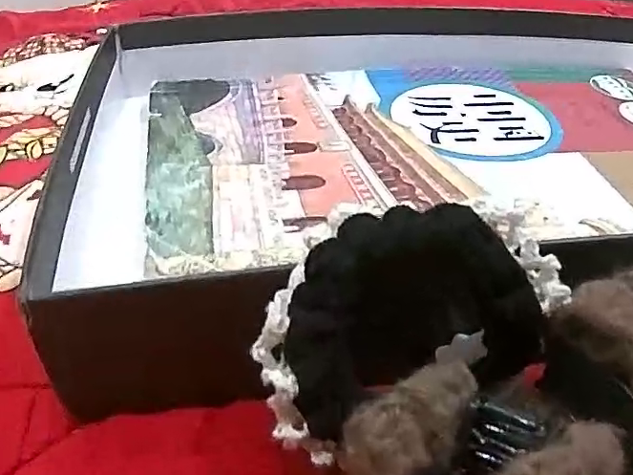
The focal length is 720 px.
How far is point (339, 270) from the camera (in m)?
0.153
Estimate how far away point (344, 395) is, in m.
0.152
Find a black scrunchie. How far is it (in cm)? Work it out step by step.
Location: (395, 286)
Endpoints: (283, 351), (519, 265)
Span in pixels = sqrt((519 - 283)^2 + (351 - 265)^2) = 251 px
Actual span ≈ 5.4 cm
Depth = focal length * actual span / span in pixels = 720 * 5.4 / 251 = 15.5 cm
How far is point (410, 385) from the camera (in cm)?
14.0
